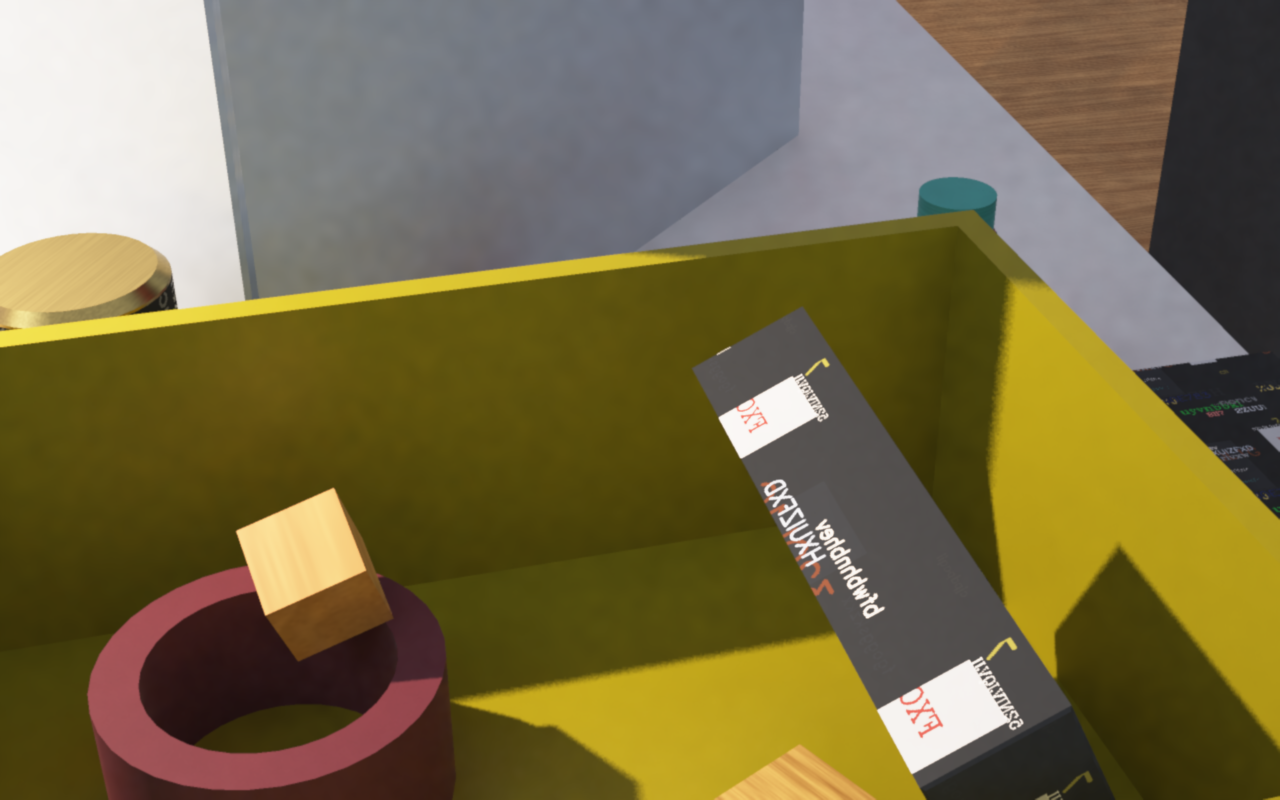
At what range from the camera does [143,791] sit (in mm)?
498

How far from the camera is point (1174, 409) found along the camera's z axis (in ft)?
2.209

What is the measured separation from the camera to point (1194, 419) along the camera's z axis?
0.667 metres

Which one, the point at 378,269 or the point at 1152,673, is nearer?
the point at 1152,673

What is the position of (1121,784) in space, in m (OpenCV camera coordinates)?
(0.149, 0.119, 0.553)

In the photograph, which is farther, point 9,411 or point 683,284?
point 683,284

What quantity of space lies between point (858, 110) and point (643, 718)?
0.538 m

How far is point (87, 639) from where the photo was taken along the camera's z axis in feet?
2.026

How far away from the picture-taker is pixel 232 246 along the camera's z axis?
637 millimetres

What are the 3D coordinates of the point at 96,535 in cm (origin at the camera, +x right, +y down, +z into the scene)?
(-18.2, 4.5, 59.9)

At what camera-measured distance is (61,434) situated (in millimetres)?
577

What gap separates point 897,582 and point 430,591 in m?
0.249

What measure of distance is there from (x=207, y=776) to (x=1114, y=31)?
336.6 centimetres

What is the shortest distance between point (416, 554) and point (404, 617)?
8.8 cm

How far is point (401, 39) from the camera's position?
67.7 centimetres

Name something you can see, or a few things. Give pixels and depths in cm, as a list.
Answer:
- cube (314,575): 52.4 cm

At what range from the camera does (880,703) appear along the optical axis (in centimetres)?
40.9

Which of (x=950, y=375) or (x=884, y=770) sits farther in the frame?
(x=950, y=375)
